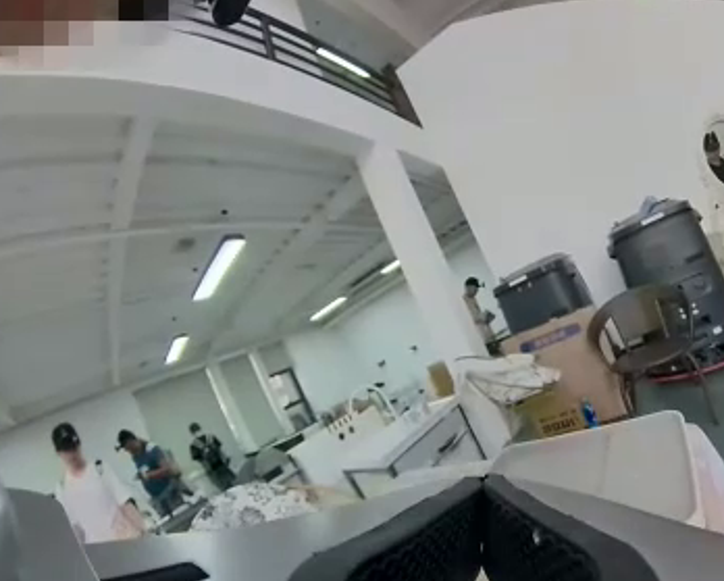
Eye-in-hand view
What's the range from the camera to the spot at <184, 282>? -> The camera is 3.38 m from the spot at <184, 282>.
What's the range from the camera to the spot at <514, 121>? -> The camera is 2.23 m from the spot at <514, 121>.
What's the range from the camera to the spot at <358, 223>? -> The camera is 3.89 m from the spot at <358, 223>.
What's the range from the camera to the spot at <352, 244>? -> The camera is 4.48 m from the spot at <352, 244>.
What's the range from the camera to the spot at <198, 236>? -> The camera is 2.77 m from the spot at <198, 236>.
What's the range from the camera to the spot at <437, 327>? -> The camera is 1.95 m from the spot at <437, 327>.
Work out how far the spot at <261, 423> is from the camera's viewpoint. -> Around 5.50 m.
